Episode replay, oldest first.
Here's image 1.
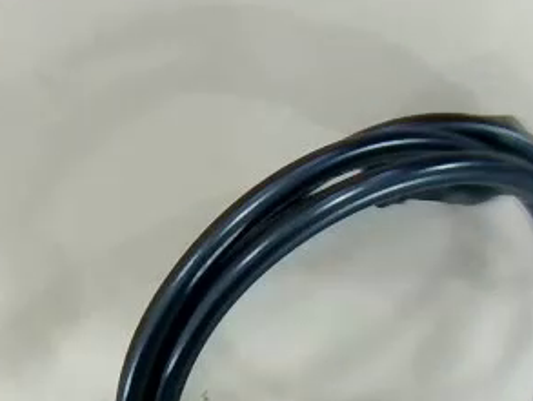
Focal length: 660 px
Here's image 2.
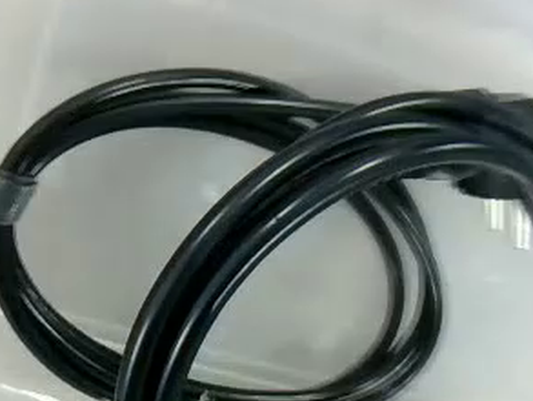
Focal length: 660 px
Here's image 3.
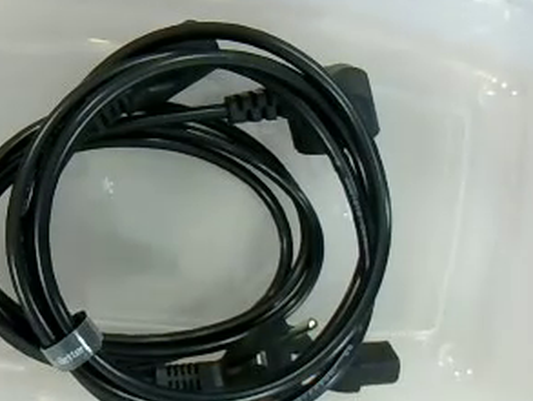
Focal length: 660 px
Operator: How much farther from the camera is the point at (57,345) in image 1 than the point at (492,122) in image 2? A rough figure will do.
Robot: 3 centimeters
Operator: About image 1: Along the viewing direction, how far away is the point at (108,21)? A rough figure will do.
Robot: about 16 centimeters
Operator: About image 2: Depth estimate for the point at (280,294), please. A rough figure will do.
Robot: about 23 centimeters
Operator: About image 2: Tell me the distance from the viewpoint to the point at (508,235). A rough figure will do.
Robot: about 25 centimeters
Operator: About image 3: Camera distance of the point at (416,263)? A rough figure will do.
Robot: about 33 centimeters
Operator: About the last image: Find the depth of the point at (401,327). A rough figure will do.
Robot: about 33 centimeters
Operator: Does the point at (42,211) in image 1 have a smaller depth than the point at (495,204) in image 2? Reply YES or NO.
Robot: YES
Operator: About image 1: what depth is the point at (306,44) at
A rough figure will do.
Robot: about 17 centimeters
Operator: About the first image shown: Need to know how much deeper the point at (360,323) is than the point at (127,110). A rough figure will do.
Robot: about 3 centimeters
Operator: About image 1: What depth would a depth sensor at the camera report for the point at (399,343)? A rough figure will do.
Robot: about 20 centimeters
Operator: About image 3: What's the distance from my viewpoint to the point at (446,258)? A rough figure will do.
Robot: about 33 centimeters
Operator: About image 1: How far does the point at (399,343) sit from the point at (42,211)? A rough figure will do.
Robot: about 12 centimeters
